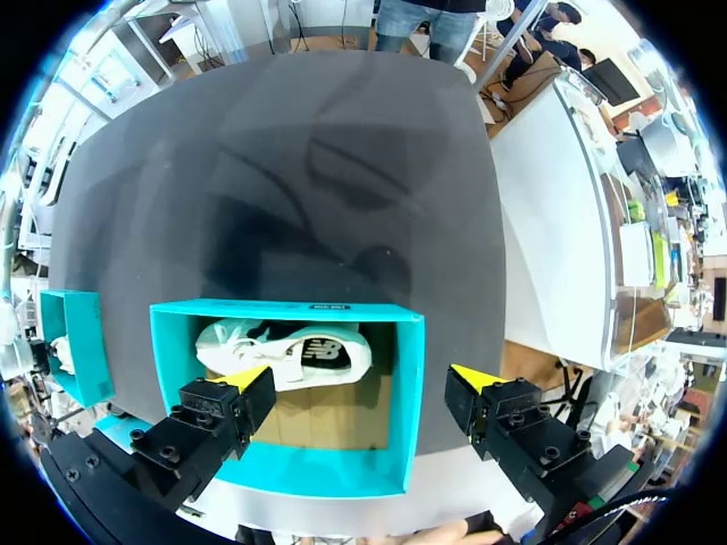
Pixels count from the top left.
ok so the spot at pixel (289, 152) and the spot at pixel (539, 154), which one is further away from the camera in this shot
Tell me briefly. The spot at pixel (539, 154), by depth.
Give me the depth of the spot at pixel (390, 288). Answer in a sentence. The spot at pixel (390, 288) sits about 40.6 cm away.
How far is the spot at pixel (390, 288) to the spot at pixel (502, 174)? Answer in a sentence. I get 106.1 cm.
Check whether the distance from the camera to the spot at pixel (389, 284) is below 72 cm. Yes.
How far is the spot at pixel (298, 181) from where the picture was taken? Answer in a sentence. The camera is 39.9 cm from the spot at pixel (298, 181).
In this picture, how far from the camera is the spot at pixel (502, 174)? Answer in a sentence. Its depth is about 100.3 cm.
